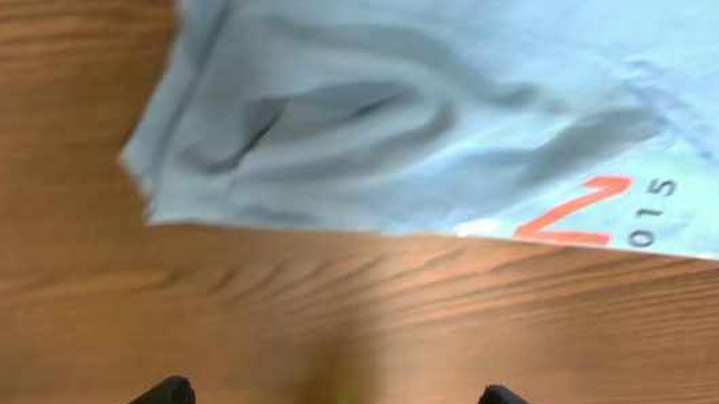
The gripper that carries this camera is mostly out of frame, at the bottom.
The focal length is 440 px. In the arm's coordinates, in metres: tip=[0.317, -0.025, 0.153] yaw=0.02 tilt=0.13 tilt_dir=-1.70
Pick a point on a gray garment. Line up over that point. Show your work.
Gray garment: pixel (398, 116)
Spot straight below the gripper: (344, 148)
Offset right in the image ≈ 0.025 m
Offset up in the image ≈ 0.016 m
Image right, in the arm's axes = (cos(yaw), sin(yaw)) = (cos(0.02), sin(0.02)) = (1.000, 0.020)
Image up, in the arm's axes = (-sin(yaw), cos(yaw)) = (-0.020, 1.000)
Move = offset right × image right + offset up × image up = 0.025 × (1.000, 0.020) + 0.016 × (-0.020, 1.000) = (0.025, 0.017) m
Goal = tip + move = (0.317, -0.025) + (0.025, 0.017) = (0.342, -0.008) m
Distance to move = √(0.025² + 0.017²) = 0.030 m
Lined up before the move (within 0.02 m)? 0.030 ≥ 0.02, so no
